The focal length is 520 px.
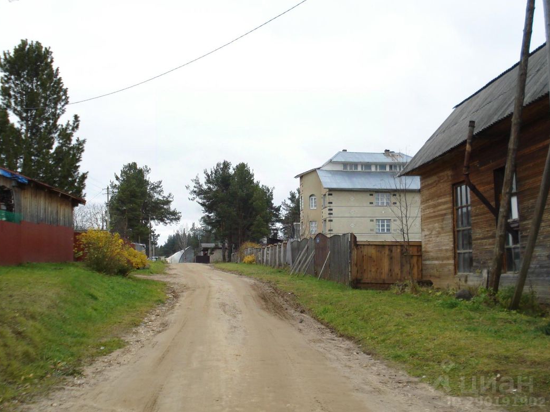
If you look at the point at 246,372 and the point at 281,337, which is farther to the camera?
the point at 281,337

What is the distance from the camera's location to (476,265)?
659 inches

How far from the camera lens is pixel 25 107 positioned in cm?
3009

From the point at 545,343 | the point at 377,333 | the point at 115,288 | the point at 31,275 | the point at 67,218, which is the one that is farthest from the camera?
the point at 67,218

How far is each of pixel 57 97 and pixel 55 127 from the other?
6.21ft

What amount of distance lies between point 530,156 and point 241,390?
10.7 metres

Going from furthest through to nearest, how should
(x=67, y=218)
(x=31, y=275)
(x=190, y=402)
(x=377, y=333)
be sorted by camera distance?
1. (x=67, y=218)
2. (x=31, y=275)
3. (x=377, y=333)
4. (x=190, y=402)

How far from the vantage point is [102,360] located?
8885mm

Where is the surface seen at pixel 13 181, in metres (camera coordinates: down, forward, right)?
(-0.91, 19.22, -9.78)

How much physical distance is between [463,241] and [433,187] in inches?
122

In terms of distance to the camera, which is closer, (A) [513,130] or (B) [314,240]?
(A) [513,130]

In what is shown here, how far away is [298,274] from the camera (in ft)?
95.1

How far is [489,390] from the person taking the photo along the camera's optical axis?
22.9 ft

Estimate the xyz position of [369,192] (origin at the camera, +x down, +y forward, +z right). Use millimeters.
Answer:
(-1333, 51518, 9447)

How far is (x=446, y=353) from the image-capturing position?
875 centimetres

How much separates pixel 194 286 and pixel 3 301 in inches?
545

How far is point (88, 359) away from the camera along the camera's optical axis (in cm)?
890

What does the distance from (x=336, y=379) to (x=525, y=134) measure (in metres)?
9.71

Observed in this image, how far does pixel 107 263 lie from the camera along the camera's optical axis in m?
20.7

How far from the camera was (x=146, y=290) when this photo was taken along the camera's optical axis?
1931cm

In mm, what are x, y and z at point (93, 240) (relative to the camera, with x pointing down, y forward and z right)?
(1389, 20758, -7300)

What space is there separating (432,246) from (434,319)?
8.48 m

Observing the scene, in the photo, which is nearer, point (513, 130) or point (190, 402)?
point (190, 402)
